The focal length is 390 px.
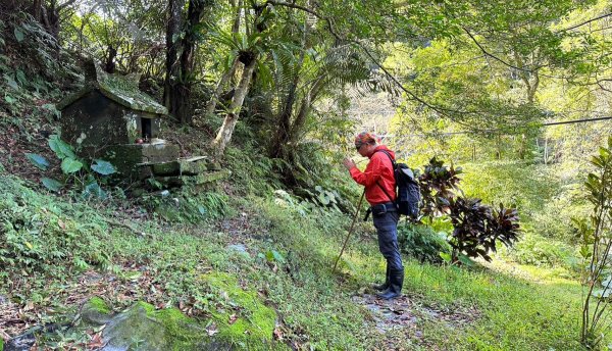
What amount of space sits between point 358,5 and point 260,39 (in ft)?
6.46

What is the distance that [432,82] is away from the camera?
755cm

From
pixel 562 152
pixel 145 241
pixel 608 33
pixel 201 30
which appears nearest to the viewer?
pixel 145 241

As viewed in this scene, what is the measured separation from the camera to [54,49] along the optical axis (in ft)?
23.2

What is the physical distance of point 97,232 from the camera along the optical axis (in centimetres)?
338

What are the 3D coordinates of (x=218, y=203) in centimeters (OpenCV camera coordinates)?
(-126, 41, 566)

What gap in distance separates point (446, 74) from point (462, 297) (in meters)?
9.14

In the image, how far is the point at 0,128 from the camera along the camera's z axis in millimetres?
5180

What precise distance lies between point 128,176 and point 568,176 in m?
14.1

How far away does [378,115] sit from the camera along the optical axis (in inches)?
594

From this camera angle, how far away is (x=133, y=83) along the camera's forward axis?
595cm

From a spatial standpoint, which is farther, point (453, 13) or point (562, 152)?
point (562, 152)

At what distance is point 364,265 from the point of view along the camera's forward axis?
5.74m

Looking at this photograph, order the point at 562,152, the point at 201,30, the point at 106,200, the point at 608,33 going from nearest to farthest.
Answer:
1. the point at 106,200
2. the point at 201,30
3. the point at 608,33
4. the point at 562,152

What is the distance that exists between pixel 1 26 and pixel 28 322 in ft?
20.2

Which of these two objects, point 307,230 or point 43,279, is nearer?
point 43,279

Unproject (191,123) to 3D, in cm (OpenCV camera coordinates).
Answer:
(-228, -102, 779)

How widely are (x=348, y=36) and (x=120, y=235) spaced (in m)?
4.86

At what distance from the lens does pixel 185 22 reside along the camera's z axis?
688 cm

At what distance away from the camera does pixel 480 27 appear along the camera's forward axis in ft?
19.2

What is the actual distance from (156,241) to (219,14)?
6.19 meters

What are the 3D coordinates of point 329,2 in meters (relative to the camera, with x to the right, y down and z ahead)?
(0.35, -2.54, 5.75)

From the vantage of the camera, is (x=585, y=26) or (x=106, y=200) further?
(x=585, y=26)
